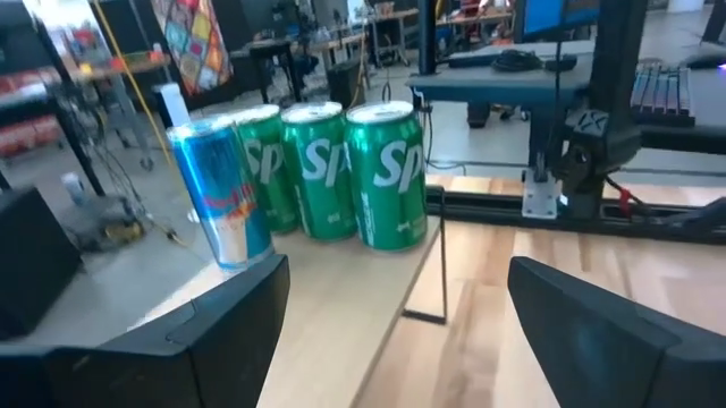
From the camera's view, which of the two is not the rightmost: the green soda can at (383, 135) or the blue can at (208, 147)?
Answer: the blue can
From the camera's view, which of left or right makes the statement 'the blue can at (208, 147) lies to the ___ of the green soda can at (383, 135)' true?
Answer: left
